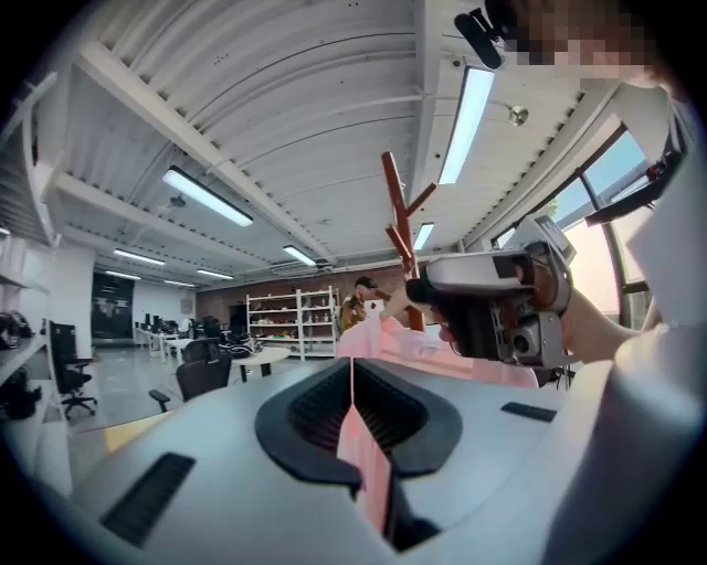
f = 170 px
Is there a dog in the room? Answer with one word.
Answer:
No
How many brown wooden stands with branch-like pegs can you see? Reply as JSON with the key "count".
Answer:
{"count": 1}
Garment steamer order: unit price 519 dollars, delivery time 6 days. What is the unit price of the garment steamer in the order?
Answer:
The unit price of the garment steamer is 519 dollars.
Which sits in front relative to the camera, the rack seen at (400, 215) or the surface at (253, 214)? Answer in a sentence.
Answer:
The rack seen at (400, 215) sits closer.
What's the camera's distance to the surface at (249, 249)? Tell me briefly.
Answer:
Maybe 3.59 meters.
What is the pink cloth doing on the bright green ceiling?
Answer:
The ceiling is white, not green, and the pink cloth is down by your gripper rather than on it.
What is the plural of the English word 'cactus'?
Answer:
The plural of 'cactus' is 'cacti' or 'cactuses'.
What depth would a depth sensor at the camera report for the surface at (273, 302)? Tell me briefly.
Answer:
4.57 meters from the camera.
